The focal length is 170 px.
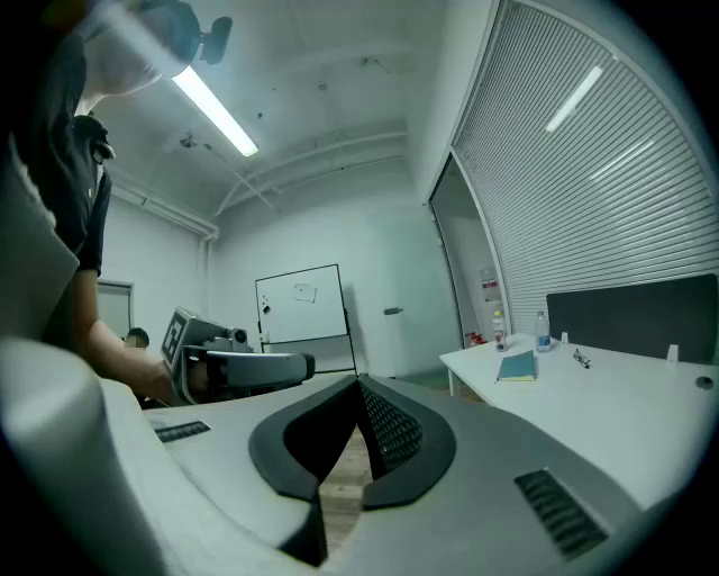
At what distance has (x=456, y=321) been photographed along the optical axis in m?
1.906

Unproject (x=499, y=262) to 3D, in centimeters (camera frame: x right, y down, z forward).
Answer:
(100.3, -16.9, 101.8)

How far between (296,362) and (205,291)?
3432 millimetres

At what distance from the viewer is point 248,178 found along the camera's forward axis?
2.158 m

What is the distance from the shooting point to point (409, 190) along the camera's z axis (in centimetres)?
241.1

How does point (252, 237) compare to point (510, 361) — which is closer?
point (510, 361)

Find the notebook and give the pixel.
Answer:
[518,366]

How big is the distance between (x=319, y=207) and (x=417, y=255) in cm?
167.0

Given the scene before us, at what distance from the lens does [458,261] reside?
2214 millimetres

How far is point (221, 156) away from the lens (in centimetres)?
154.8

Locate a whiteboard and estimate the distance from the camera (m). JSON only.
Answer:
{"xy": [300, 303], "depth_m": 2.067}

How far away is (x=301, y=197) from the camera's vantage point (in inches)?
100.68

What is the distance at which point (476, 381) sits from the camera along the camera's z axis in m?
0.542

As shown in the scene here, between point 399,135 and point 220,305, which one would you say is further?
point 220,305

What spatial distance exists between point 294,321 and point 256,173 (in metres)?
2.352

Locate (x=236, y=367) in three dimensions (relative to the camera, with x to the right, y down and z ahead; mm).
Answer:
(-100, 66, 112)

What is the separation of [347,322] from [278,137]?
2.765m

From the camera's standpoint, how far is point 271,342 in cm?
203.3

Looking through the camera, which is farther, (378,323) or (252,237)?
(252,237)
